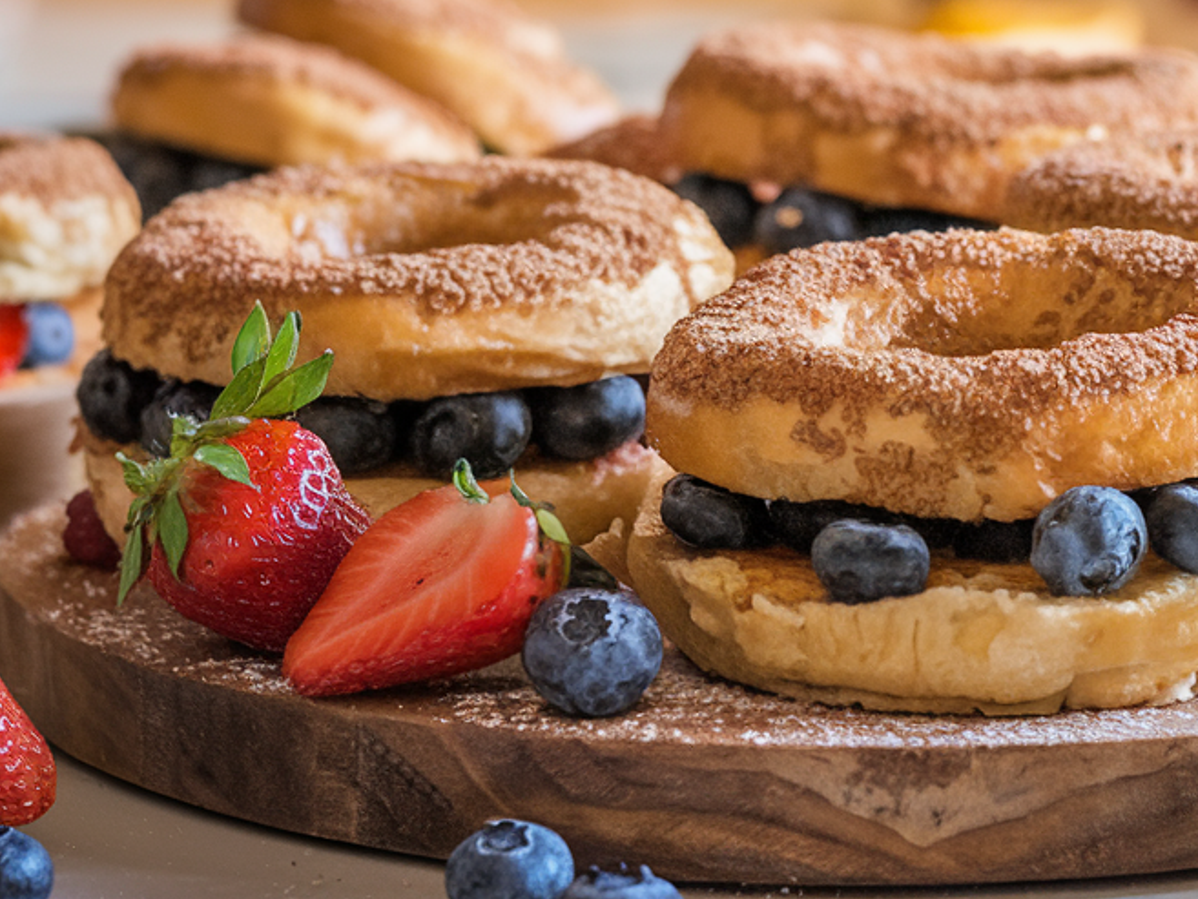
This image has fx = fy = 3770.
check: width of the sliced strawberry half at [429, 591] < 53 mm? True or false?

True

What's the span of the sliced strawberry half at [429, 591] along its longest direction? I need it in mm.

44

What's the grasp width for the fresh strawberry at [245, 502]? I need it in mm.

35

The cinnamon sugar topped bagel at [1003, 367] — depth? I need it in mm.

528

